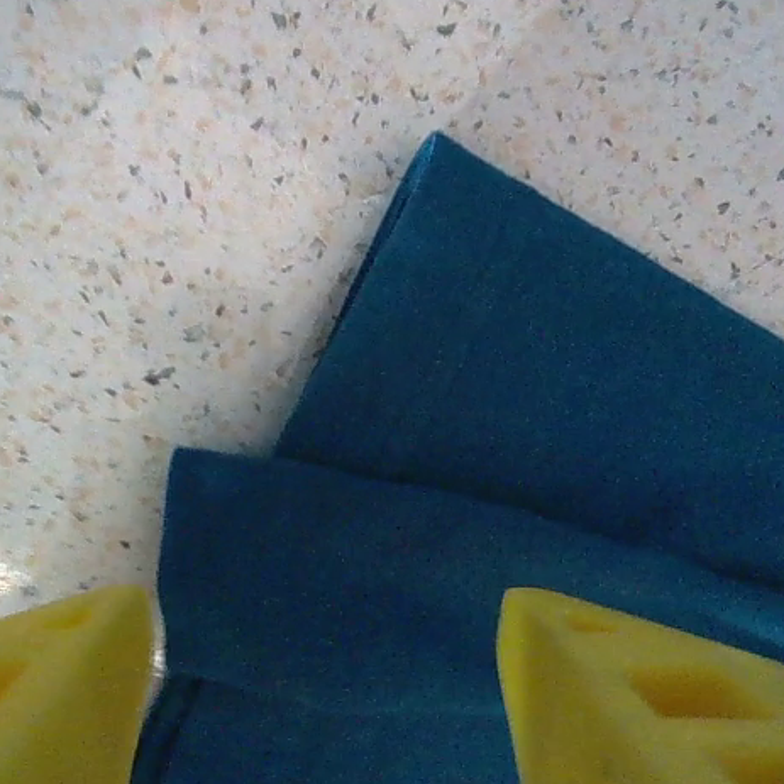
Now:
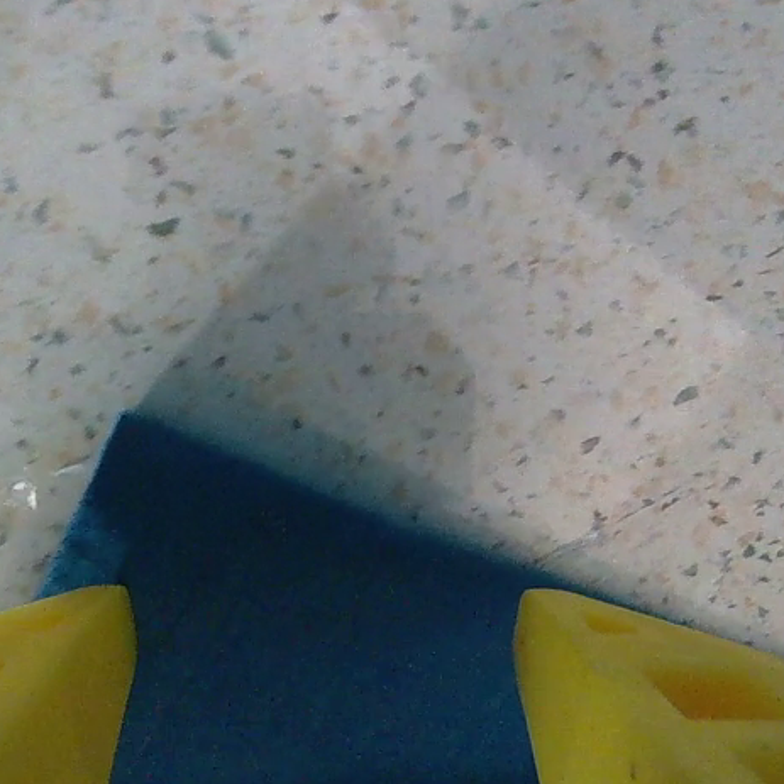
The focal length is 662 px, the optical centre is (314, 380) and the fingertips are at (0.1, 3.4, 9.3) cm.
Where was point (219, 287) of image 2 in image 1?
[479, 71]
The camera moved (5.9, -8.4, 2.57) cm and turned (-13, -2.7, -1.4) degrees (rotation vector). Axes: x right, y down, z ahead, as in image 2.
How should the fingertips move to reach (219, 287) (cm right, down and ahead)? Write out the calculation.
Match in image 1: (479, 71)
Lens distortion: small
Without the rotation = (479, 71) rotated by (13, 2.7, 1.4) degrees = (551, -139)
Shift in y = -139 - 287 = -426 px
Pixels from centre = -139 - 380 = -519 px
Depth = (focal length · move down - pixels from centre · move ahead) / shift = (662 · (-8.4) - (-519) · 2.57) / (-426) = (-5560.8 - (-1333.83)) / (-426) = -4226.97 / (-426) = 9.9 cm
Right of the camera = (x - centre x) · depth / focal length = (219 - 314) · 9.9 / 662 = -1.4 cm
Down from the camera = (y - centre y) · depth / focal length = (287 - 380) · 9.9 / 662 = -1.4 cm
Offset = (right, down, depth) - fingertips = (-1.4, -1.4, 9.9) - (0.1, 3.4, 9.3) = (-1.5, -4.8, 0.6) cm
Between the fingers? no
